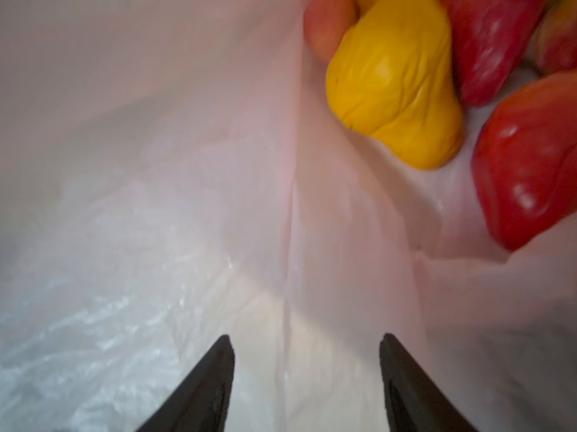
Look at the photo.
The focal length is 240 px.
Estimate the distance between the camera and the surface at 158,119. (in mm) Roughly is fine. 228 millimetres
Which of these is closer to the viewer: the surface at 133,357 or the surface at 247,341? the surface at 247,341
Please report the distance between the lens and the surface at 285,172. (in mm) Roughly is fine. 176 millimetres
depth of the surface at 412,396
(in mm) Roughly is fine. 65 millimetres
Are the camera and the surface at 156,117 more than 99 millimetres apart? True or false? true
